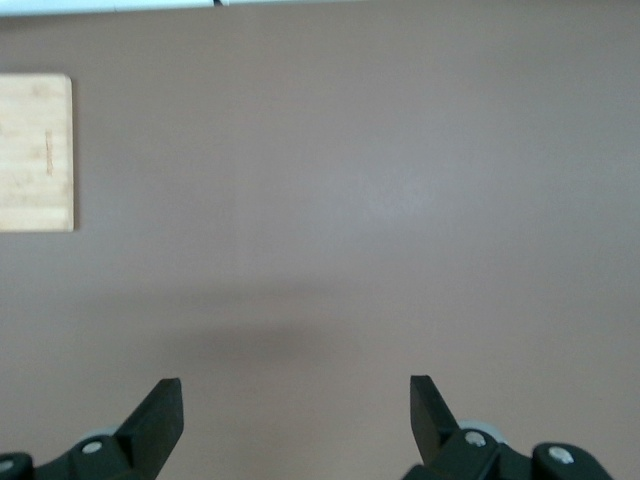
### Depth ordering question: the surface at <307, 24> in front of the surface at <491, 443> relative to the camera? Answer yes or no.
No.

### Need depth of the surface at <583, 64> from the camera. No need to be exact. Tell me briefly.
Close to 23 inches.

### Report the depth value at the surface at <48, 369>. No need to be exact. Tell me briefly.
Around 24 inches.

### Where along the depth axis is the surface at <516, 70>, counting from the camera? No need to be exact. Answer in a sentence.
It's 23 inches away.

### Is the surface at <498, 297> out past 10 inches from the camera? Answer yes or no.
Yes.

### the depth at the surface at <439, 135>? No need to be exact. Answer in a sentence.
It's 23 inches away.

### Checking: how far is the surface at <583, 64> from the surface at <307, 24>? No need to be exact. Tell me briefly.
17 inches or so.

